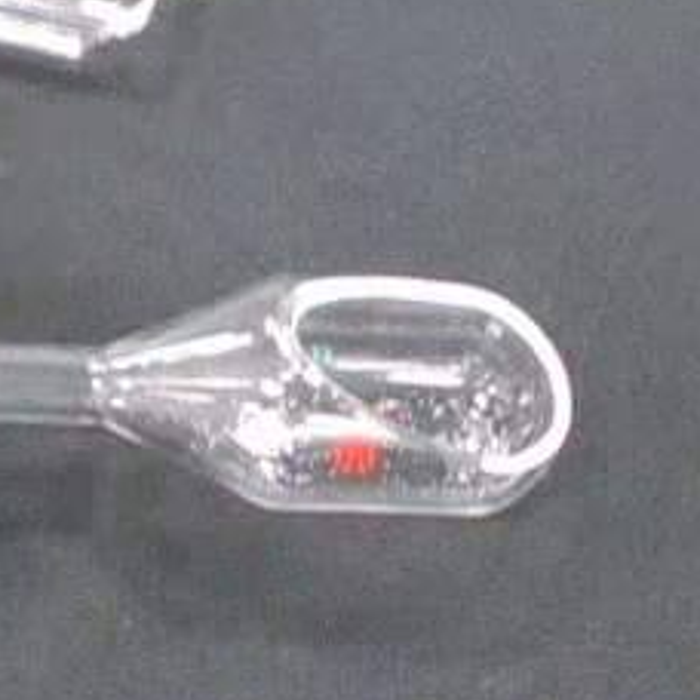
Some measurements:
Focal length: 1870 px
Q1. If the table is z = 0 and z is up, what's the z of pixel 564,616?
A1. 0.0 cm

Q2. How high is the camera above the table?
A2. 26.2 cm

